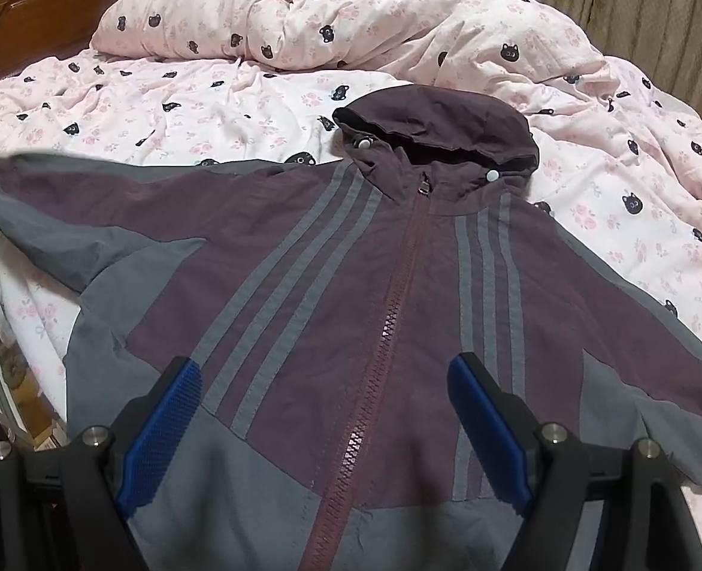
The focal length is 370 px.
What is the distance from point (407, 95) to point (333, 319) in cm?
30.1

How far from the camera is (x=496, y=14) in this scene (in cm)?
38.8

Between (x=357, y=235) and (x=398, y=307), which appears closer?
(x=398, y=307)

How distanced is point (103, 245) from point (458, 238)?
0.257 meters

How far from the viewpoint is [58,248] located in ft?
0.674

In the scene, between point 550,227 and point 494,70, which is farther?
point 494,70

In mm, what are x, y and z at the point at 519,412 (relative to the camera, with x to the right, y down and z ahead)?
(44, 33, 85)

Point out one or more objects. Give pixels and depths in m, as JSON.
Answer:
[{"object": "jacket", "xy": [335, 288], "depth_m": 0.220}]

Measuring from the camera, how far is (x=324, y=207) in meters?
0.275

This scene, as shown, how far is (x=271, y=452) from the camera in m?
0.157

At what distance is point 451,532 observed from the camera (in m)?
0.135

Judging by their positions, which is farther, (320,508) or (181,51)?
(181,51)

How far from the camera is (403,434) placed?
166mm

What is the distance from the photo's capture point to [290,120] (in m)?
0.416

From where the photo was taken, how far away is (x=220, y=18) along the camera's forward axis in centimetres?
53.4

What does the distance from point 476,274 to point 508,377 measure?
77 millimetres

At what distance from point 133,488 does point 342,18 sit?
0.634 metres

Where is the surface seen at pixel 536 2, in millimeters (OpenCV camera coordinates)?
(316, -449, 409)
